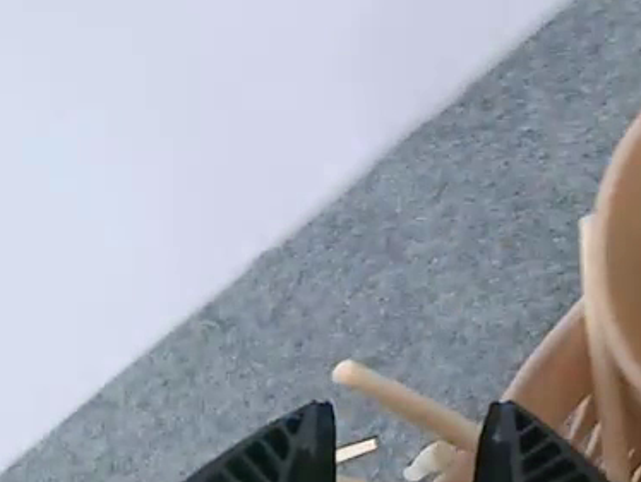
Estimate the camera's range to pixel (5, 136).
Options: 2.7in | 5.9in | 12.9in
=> 12.9in
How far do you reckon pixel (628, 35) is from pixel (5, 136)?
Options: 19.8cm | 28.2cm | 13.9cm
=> 28.2cm
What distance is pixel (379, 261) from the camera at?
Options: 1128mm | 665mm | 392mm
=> 392mm
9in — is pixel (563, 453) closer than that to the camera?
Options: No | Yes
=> Yes
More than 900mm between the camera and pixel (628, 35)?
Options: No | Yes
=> No
